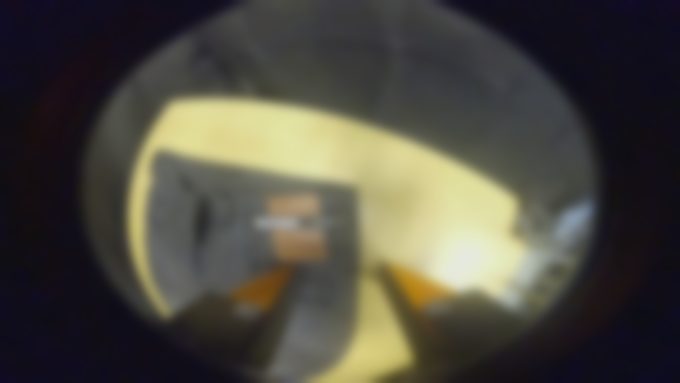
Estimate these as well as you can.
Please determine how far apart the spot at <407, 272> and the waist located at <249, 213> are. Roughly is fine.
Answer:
6 inches
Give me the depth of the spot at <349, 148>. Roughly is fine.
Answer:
6 inches
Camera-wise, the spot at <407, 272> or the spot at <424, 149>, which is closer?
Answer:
the spot at <407, 272>
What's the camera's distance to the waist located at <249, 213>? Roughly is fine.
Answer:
5 inches
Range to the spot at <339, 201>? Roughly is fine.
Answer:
5 inches
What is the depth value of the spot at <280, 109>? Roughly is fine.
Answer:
6 inches
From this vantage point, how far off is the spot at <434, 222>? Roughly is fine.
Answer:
6 inches
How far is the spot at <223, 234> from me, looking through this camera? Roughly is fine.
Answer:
5 inches
